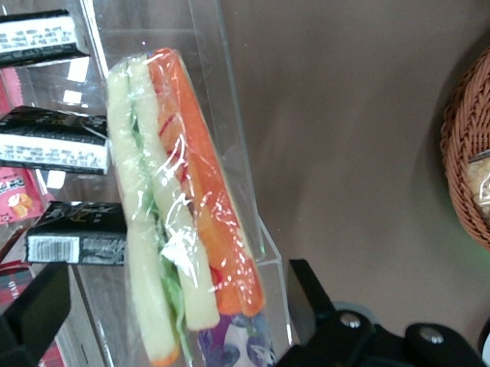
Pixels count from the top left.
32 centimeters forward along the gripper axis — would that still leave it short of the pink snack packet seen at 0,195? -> No.
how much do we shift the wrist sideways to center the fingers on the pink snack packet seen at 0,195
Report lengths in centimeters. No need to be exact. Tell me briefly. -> Estimate: 16 centimeters left.
